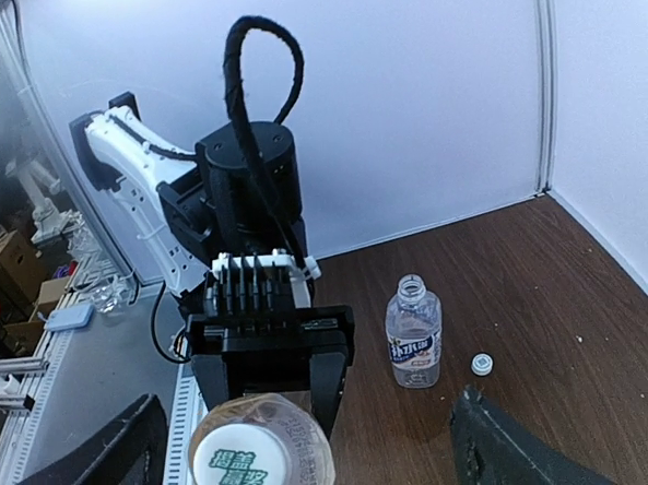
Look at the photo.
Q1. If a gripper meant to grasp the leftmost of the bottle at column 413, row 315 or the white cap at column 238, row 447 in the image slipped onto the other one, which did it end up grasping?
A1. The bottle.

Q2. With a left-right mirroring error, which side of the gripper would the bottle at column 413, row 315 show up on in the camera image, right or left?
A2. Left.

